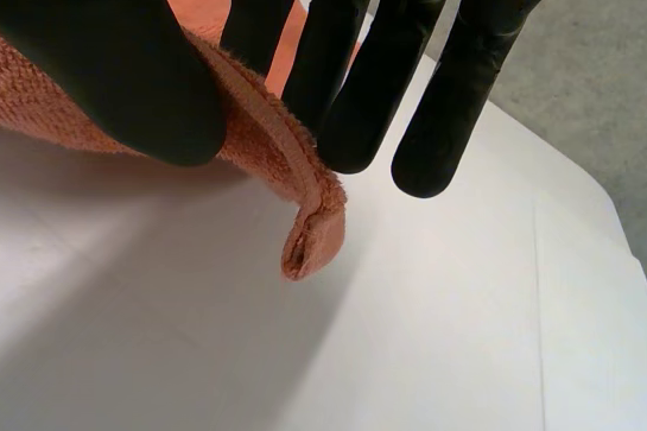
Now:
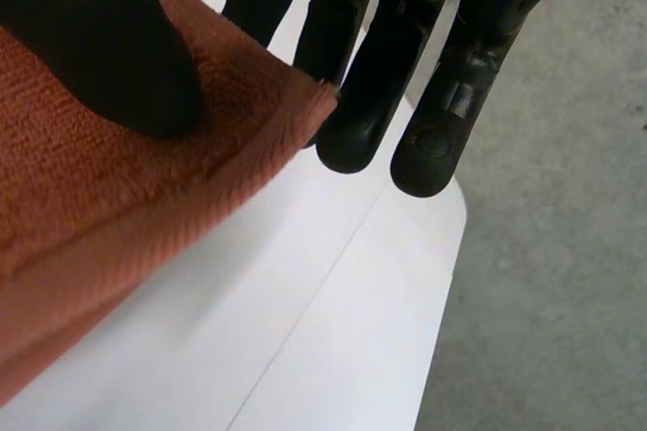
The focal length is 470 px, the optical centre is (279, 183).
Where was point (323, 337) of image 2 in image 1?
[570, 353]
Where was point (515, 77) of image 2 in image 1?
[607, 48]
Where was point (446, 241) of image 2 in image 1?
[611, 229]
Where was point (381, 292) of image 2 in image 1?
[590, 294]
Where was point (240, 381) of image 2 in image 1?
[529, 417]
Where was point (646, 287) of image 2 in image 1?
out of view
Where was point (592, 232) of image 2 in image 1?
out of view
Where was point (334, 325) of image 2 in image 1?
[571, 339]
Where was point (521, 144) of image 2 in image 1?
[640, 109]
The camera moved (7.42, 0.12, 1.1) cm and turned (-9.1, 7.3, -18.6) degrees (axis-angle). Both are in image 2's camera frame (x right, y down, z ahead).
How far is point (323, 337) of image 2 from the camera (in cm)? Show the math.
In image 1: (570, 353)
Lens distortion: small
Corrected for the turn = (570, 353) rotated by (9.1, -7.3, 18.6) degrees = (432, 331)
Shift in x = 432 - 323 = 109 px
Pixels from centre = 432 - 279 = 153 px
Depth = (focal length · move right - pixels from centre · move ahead) / shift = (470 · 7.42 - 153 · 1.1) / 109 = (3487.4 - 168.3) / 109 = 3319.1 / 109 = 30.5 cm
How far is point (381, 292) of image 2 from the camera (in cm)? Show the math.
In image 1: (590, 294)
Lens distortion: small
Corrected for the turn = (590, 294) rotated by (9.1, -7.3, 18.6) degrees = (468, 288)
Shift in x = 468 - 381 = 87 px
Pixels from centre = 468 - 279 = 189 px
Depth = (focal length · move right - pixels from centre · move ahead) / shift = (470 · 7.42 - 189 · 1.1) / 87 = (3487.4 - 207.9) / 87 = 3279.5 / 87 = 37.7 cm
